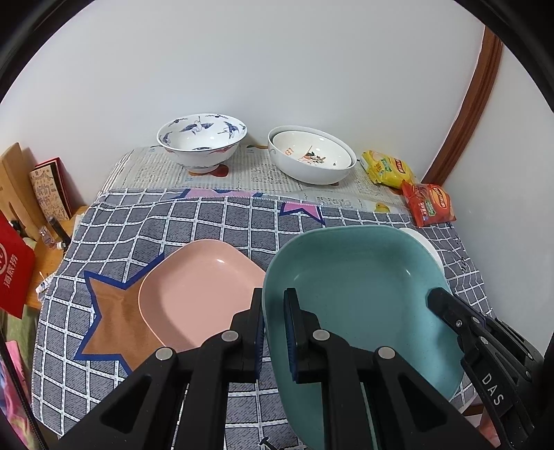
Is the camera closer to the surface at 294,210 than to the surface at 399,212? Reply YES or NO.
YES
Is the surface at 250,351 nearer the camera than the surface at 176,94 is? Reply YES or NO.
YES
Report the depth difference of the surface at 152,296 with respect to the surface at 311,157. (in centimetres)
-26.7
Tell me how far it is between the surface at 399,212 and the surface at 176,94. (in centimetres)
58.3
